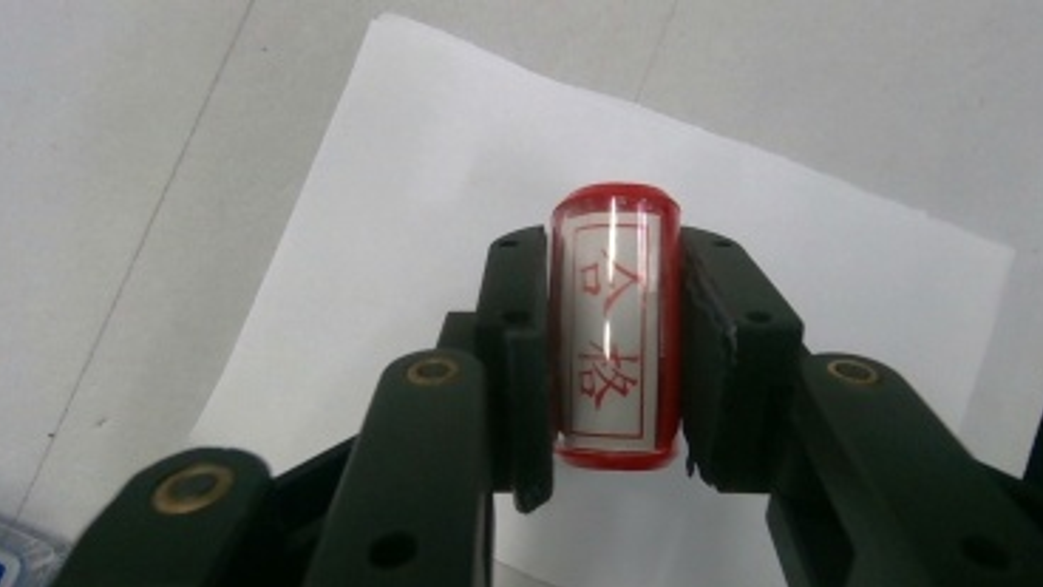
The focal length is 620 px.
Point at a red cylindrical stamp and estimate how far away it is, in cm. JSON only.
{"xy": [613, 259], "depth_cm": 10.2}
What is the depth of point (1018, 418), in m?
0.134
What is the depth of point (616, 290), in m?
0.102
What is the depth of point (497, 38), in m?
0.141
